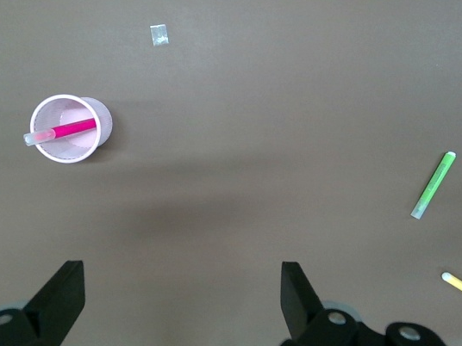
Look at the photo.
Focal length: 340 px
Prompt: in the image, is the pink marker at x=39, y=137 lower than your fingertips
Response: no

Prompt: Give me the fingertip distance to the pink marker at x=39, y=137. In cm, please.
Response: 34.1

